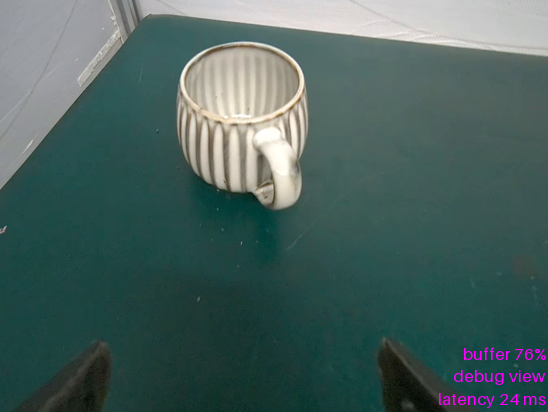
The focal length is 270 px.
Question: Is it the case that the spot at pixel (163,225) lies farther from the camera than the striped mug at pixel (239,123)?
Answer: Yes

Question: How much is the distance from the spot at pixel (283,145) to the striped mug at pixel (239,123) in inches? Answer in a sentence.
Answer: It comes to 1.1 inches.

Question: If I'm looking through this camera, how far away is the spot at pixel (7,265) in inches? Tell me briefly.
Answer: Around 6.9 inches.

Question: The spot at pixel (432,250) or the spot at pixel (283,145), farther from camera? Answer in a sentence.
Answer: The more distant is the spot at pixel (432,250).

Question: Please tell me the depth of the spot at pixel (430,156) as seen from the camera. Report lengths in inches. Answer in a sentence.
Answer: It's 10.4 inches away.

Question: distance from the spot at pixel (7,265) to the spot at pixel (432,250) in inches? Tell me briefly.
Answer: Roughly 12.0 inches.

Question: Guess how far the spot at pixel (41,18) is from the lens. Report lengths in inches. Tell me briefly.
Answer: 11.1 inches or so.

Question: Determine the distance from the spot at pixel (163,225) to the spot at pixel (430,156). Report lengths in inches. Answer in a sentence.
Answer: It's about 9.4 inches.

